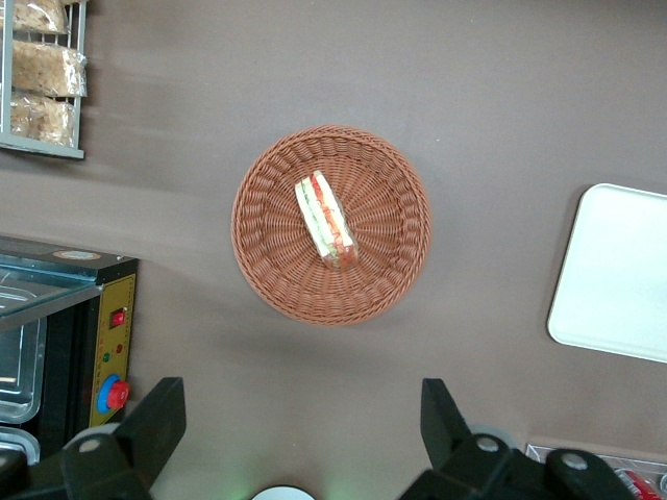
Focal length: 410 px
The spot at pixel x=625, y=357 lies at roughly 0.67 m from the camera.
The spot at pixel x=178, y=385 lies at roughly 0.14 m from the camera.
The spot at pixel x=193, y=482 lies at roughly 0.71 m from the camera.
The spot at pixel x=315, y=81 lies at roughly 0.62 m from the camera.
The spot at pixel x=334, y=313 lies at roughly 0.62 m from the camera.
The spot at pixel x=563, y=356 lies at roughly 0.67 m from the camera.
